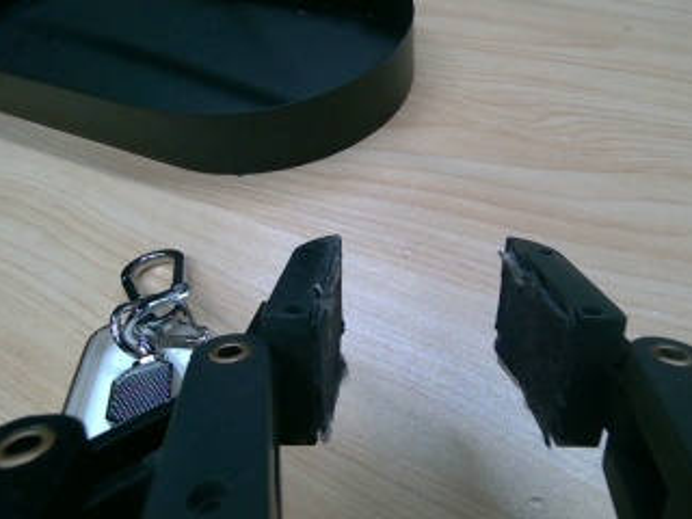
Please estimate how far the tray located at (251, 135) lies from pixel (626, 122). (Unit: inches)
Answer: Roughly 6.4 in.
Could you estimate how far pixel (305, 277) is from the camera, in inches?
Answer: It's about 3.4 in away.
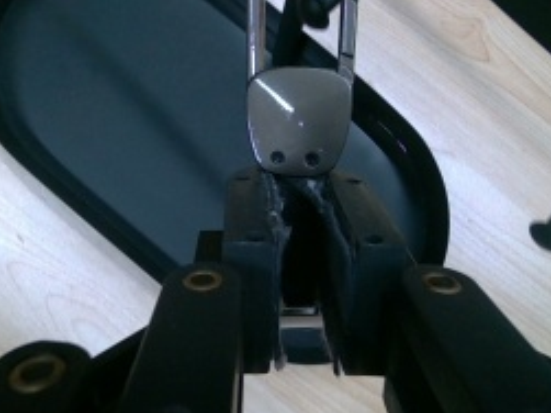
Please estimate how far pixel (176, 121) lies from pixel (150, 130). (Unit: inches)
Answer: Roughly 0.6 in.
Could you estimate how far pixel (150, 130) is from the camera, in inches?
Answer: It's about 11.0 in away.
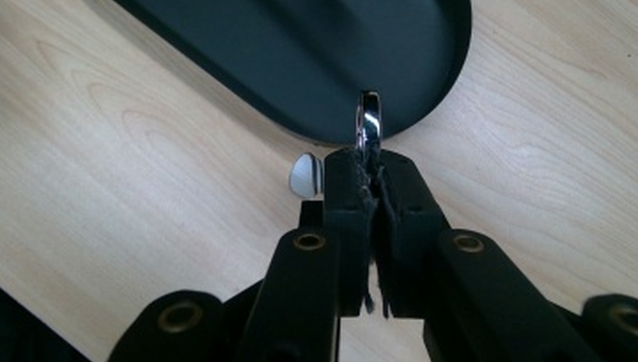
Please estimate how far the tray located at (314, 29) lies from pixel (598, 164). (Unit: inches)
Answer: Roughly 8.4 in.
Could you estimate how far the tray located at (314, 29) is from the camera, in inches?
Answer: It's about 10.1 in away.
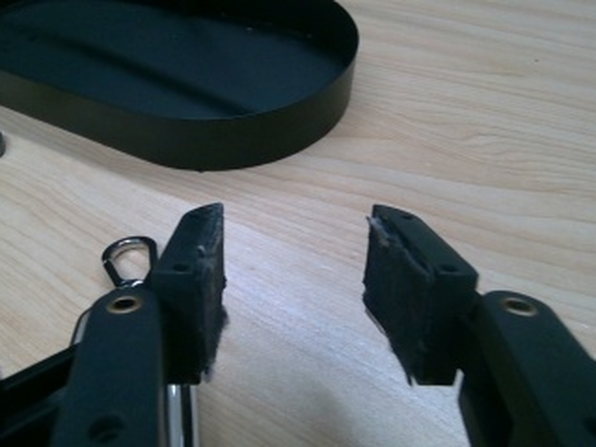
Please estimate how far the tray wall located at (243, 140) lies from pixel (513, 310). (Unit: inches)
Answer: Roughly 5.3 in.
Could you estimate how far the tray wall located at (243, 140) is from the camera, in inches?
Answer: It's about 7.1 in away.
